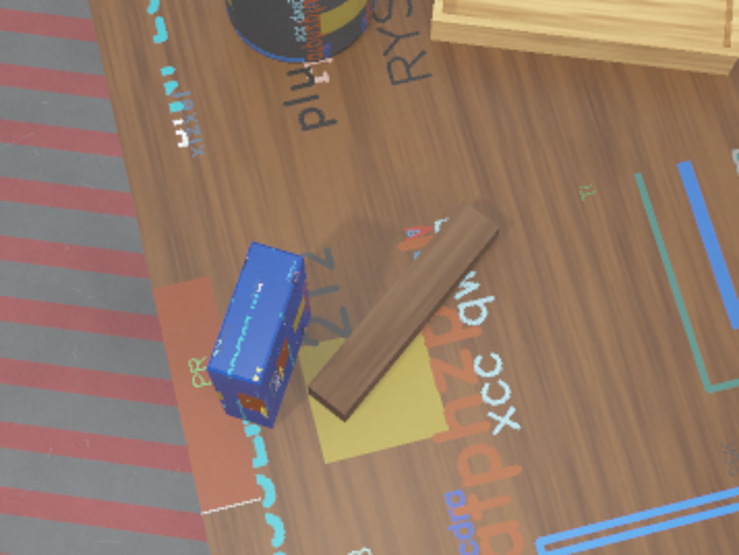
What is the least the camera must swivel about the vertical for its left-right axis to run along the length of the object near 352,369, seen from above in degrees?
51
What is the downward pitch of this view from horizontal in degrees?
72
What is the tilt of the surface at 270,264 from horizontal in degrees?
0
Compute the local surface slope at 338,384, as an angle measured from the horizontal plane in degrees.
0
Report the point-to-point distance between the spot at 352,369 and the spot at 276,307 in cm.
5
